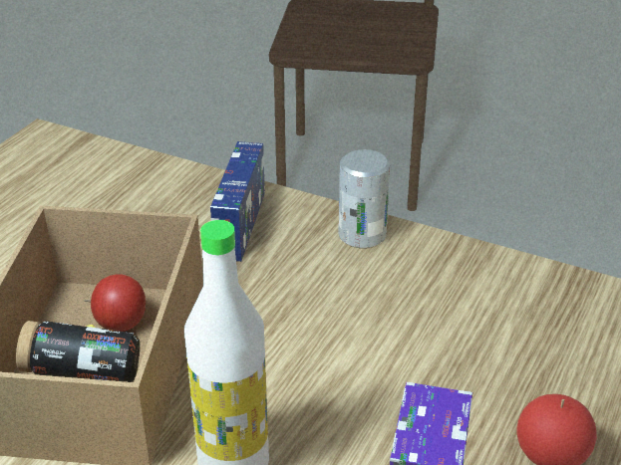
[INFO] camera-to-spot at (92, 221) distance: 48.5 inches.
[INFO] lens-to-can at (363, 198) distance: 51.5 inches.
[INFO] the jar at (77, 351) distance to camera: 41.6 inches.
